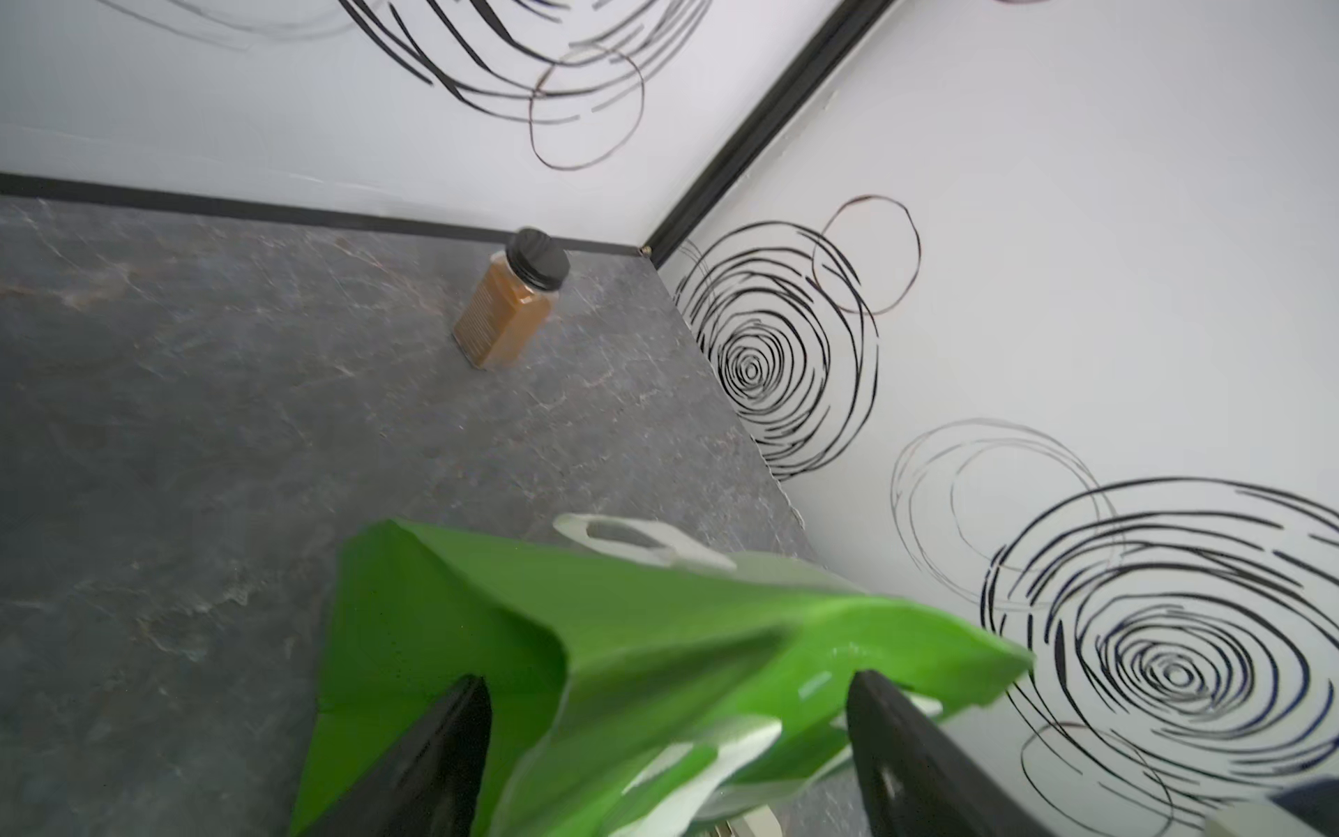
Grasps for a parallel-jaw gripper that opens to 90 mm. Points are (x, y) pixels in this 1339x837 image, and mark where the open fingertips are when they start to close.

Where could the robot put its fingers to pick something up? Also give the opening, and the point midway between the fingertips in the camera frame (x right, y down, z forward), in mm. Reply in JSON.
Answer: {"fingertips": [[478, 260], [564, 308]], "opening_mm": 67, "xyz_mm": [-102, -93, 338]}

